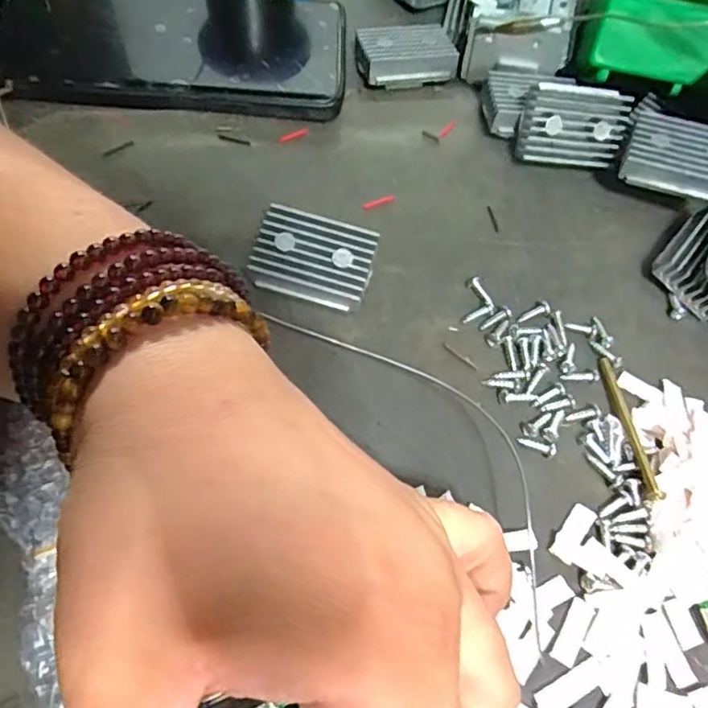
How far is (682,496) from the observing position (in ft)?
0.66

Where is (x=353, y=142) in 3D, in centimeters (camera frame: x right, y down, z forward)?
(0.0, -9.8, 26.6)

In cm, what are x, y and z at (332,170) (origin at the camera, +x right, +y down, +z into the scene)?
(-1.0, -8.2, 25.9)

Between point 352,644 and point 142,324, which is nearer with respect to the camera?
point 352,644

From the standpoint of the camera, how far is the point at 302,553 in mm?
100

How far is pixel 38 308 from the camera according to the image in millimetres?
120

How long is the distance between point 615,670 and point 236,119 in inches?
10.27

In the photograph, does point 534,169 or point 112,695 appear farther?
point 534,169

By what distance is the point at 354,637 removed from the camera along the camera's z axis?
94 millimetres

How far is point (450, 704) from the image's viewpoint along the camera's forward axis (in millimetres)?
97

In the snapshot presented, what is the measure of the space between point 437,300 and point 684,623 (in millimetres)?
141

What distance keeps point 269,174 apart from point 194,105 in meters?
0.05

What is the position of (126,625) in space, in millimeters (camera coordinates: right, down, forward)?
(-38, 45, 96)

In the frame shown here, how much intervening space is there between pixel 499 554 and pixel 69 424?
0.377 feet

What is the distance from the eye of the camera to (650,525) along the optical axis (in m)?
0.20

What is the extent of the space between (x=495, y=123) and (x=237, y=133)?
119 mm

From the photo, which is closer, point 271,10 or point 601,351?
point 601,351

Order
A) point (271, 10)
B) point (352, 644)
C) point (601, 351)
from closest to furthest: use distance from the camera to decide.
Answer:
point (352, 644), point (601, 351), point (271, 10)

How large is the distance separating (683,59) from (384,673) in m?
0.29

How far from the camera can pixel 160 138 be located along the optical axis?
0.25 m

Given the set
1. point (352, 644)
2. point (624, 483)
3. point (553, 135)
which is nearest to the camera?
point (352, 644)

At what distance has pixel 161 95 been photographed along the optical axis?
257 mm

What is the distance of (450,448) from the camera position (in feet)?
0.69
